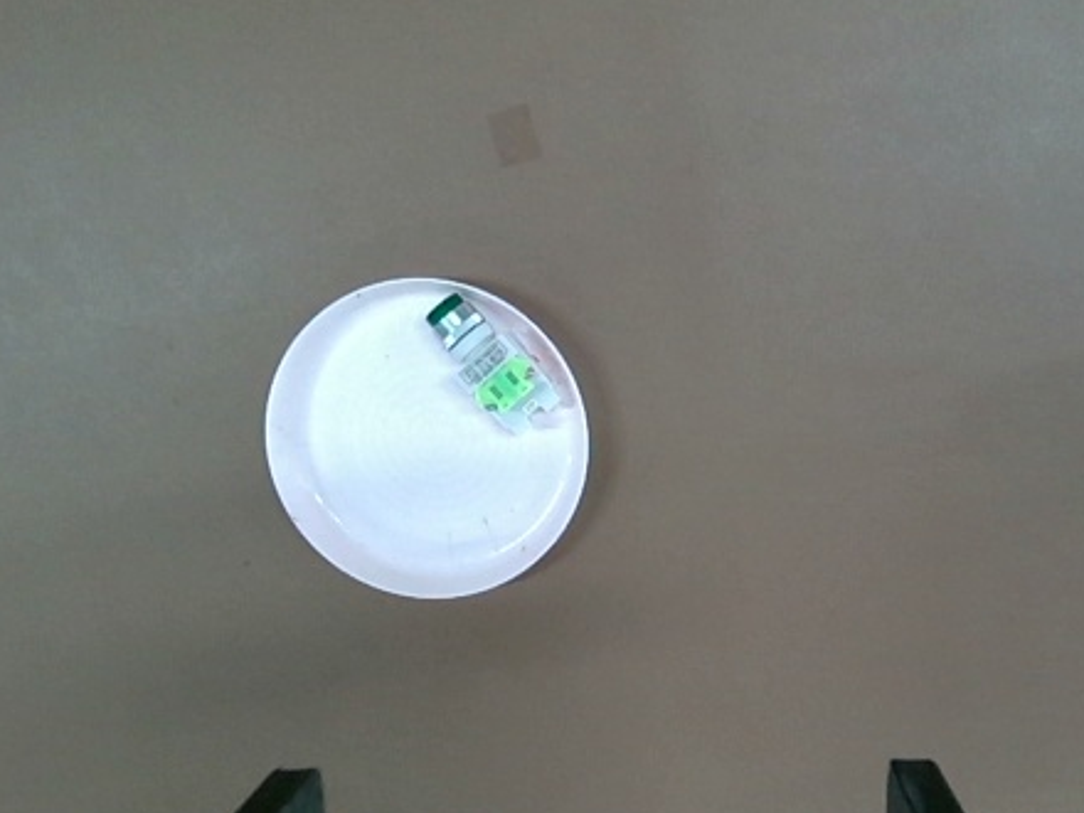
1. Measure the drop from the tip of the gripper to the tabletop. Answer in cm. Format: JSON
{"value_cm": 39.0}
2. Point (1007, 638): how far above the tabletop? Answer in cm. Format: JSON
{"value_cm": 0.0}
